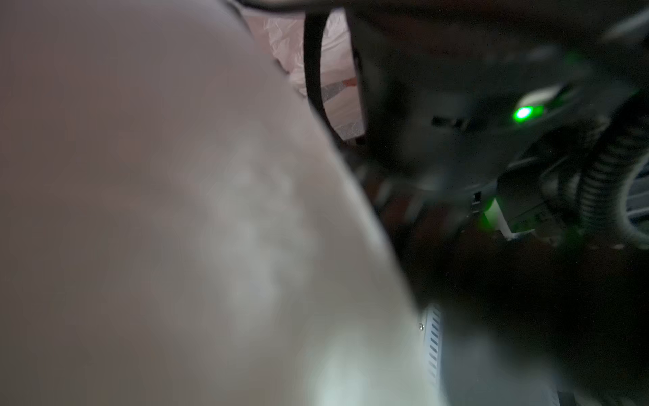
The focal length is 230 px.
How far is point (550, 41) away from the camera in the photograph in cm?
4.5

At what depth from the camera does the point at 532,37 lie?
0.05 meters

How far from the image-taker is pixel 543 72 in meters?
0.05

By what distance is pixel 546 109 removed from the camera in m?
0.06

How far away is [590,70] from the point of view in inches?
1.86

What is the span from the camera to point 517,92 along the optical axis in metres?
0.05

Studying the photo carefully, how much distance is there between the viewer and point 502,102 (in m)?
0.06

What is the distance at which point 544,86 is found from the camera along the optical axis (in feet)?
0.17

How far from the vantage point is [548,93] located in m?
0.05
